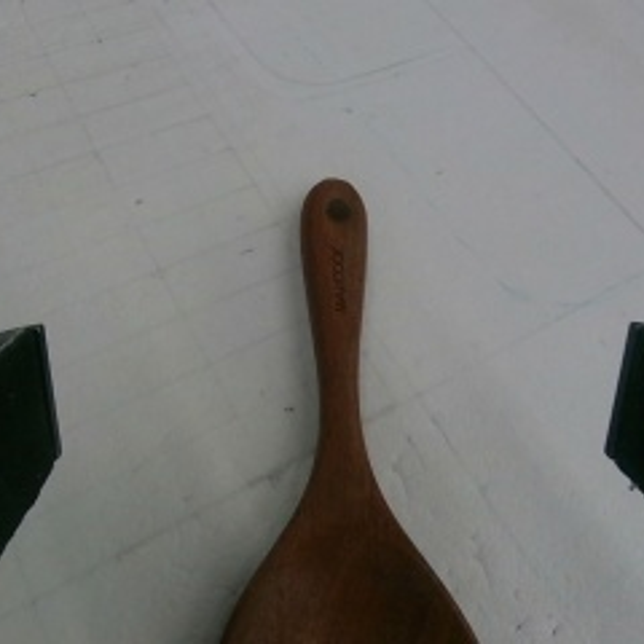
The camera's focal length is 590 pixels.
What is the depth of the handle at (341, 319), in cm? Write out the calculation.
Real size ≈ 1.6 cm
Opposite edges: (309, 319), (360, 319)
Size in pixels = 360 - 309 = 51 px
Distance = focal length · real size / size in pixels = 590 · 1.6 / 51 = 18.5 cm
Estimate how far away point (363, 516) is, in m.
0.158
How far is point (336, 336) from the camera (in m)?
0.182
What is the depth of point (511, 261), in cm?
21.1
